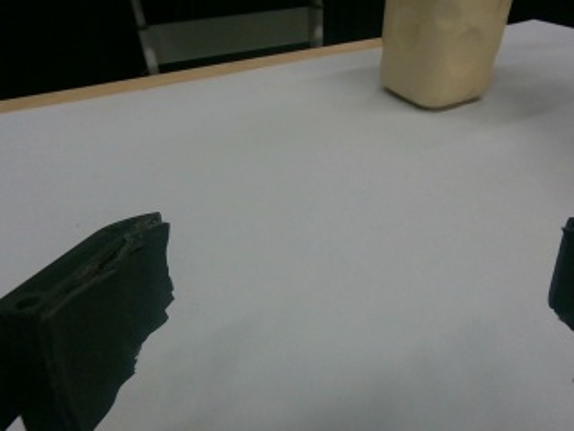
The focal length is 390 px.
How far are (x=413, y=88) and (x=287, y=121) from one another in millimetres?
114

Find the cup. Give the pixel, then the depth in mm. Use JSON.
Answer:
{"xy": [440, 49], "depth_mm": 299}

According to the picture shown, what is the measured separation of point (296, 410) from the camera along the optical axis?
144 mm

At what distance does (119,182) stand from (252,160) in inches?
3.50

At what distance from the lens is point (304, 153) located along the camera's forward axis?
0.288 m

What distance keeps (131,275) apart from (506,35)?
616 millimetres

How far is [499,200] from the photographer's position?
233mm

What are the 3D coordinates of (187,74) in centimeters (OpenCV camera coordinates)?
(-11.9, -17.1, 48.4)

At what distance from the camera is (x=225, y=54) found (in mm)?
1746

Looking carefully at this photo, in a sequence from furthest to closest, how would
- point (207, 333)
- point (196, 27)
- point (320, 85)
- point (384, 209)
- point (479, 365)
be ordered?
point (196, 27) → point (320, 85) → point (384, 209) → point (207, 333) → point (479, 365)

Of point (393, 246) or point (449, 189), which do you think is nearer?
point (393, 246)

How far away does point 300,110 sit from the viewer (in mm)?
348

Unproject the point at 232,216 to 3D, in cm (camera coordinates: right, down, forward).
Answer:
(-3.2, 0.1, 23.4)

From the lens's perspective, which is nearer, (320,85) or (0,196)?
(0,196)

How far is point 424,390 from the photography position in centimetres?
14.5

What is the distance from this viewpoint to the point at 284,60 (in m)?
0.514

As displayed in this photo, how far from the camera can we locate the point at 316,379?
6.01 inches
